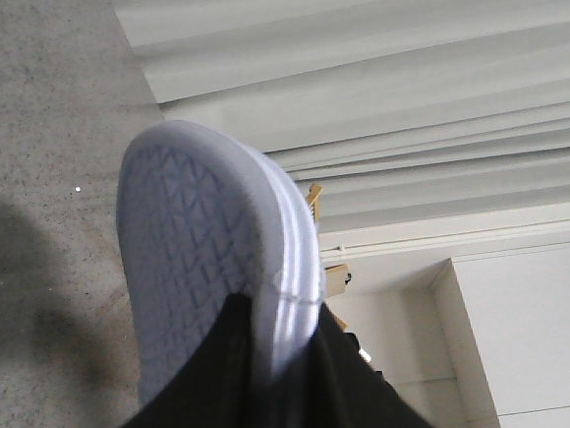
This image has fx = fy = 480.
[request] The spot at pixel (150, 218) and the spot at pixel (364, 237): which is further from the camera? Reply in plain English.
[reply] Depth comparison of the spot at pixel (150, 218) and the spot at pixel (364, 237): the farther is the spot at pixel (364, 237).
[request] How far from the spot at pixel (62, 248) is the spot at pixel (150, 218)? (in inches) Reply in plain English.
[reply] Measured point to point, the spot at pixel (150, 218) and the spot at pixel (62, 248) are 10.8 inches apart.
[request] Of the two, the spot at pixel (472, 311) and the spot at pixel (146, 304), which one is farther back? Reply in plain English.
[reply] Of the spot at pixel (472, 311) and the spot at pixel (146, 304), the camera is farther from the spot at pixel (472, 311).
[request] Next: the spot at pixel (373, 30) or the spot at pixel (62, 248), which is closer to the camera? Reply in plain English.
[reply] Comparing the spot at pixel (373, 30) with the spot at pixel (62, 248), the nearer to the camera is the spot at pixel (62, 248).
